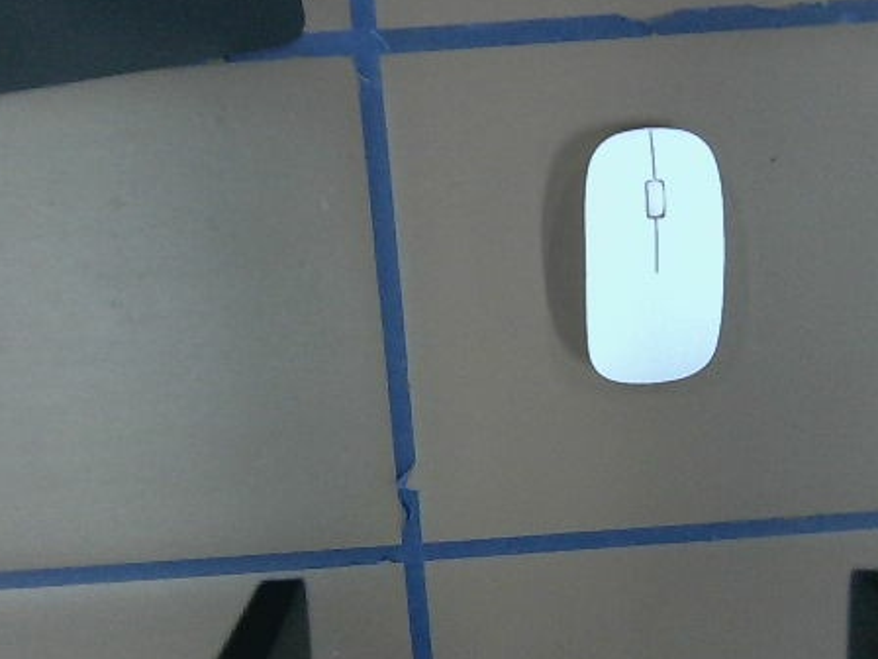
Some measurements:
Input: Is the mouse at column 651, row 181 left or right of the gripper, and by how much? I need it in millimetres. Positive means left.
Output: -45
Input: Along the approach direction, how far must the gripper still advance to reach the mouse? I need it in millimetres.
Output: 207
Input: Gripper vs the mouse in the camera picture: move up or move down to point straight at it?
Output: up
